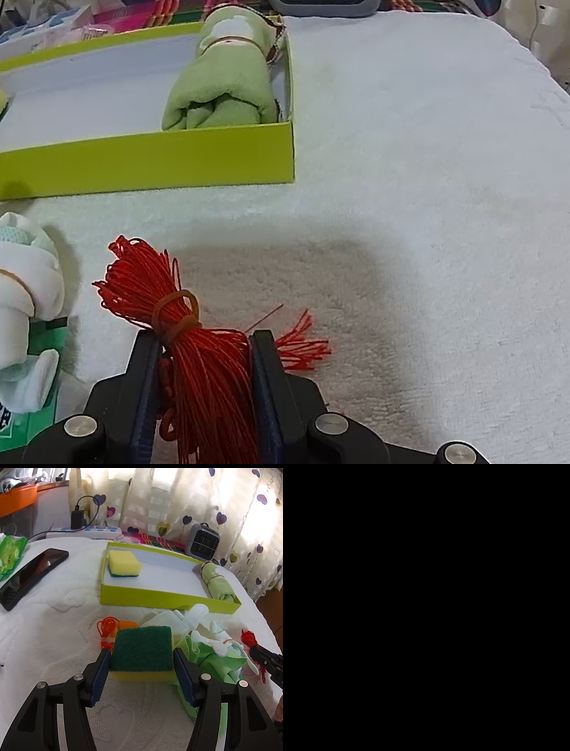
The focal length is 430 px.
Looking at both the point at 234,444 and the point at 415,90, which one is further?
the point at 415,90

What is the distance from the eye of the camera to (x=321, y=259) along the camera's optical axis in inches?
6.76

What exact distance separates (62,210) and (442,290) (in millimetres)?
184

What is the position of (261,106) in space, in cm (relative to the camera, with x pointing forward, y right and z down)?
(19.2, -0.9, -5.8)

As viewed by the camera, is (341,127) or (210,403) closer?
(210,403)

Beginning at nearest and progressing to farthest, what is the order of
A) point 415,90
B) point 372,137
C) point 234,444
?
point 234,444
point 372,137
point 415,90

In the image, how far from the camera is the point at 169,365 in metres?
0.111

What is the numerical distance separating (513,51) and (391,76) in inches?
5.53

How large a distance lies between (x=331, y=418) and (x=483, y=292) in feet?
0.336

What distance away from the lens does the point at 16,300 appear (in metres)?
0.121

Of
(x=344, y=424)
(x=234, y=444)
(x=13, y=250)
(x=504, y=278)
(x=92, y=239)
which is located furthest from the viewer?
(x=92, y=239)

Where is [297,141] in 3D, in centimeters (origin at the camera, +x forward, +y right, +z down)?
(22.6, 0.8, -4.8)

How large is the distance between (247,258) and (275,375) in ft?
0.266

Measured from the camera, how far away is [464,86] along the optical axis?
0.267 metres

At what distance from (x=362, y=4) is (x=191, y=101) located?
26.3 centimetres

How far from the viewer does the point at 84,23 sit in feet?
1.444

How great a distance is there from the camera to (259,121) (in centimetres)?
19.5

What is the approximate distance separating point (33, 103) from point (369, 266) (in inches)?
10.90

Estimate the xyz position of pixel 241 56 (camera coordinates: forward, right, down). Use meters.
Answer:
(0.202, -0.019, -0.088)

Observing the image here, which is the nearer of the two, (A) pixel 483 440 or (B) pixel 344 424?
(B) pixel 344 424

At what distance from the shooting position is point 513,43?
1.049 feet

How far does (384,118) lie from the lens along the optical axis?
0.240 metres

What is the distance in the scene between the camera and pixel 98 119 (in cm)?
25.1
